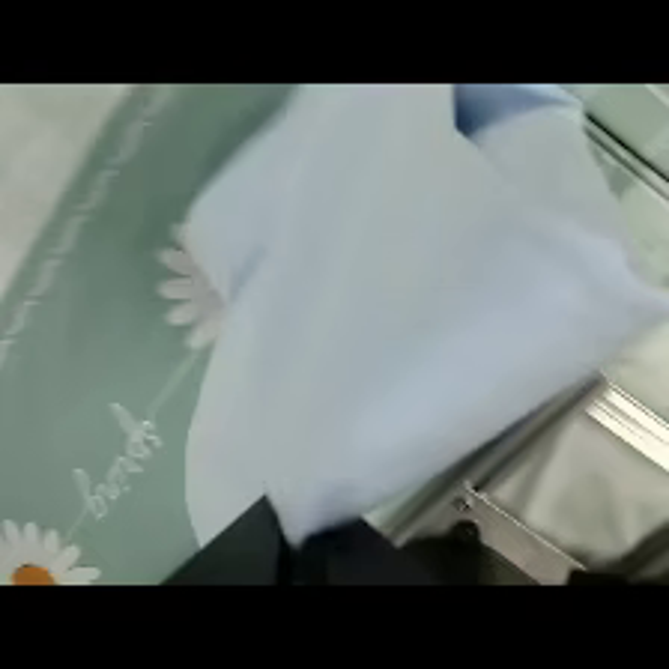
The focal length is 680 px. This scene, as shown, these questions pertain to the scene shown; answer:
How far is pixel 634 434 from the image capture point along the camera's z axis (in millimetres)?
434

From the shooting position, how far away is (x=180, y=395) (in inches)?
19.27

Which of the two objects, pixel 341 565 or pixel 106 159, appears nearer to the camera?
pixel 341 565

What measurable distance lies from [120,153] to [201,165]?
0.191ft

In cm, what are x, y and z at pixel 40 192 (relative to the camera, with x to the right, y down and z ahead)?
(-17.2, -12.4, 47.3)

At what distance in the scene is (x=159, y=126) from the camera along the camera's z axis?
43.5 cm

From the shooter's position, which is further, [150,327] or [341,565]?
[150,327]

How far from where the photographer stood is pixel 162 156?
43.9 centimetres

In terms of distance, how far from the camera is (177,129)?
1.419ft

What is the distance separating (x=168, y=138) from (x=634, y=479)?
1.215 ft

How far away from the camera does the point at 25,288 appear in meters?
0.487

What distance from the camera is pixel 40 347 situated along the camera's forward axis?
501 mm

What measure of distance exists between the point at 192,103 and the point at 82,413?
0.776 feet

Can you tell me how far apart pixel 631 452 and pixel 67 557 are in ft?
1.403

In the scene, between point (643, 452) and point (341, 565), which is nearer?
point (341, 565)

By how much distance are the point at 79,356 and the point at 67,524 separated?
14.4 centimetres

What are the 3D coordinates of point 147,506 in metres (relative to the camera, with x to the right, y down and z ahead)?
(-0.110, 0.104, 0.526)

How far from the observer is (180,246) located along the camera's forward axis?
0.453 m

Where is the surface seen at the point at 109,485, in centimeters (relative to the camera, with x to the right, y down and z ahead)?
(-14.2, 8.9, 53.6)

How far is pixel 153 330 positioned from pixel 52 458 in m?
0.142

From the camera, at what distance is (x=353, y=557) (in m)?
0.144
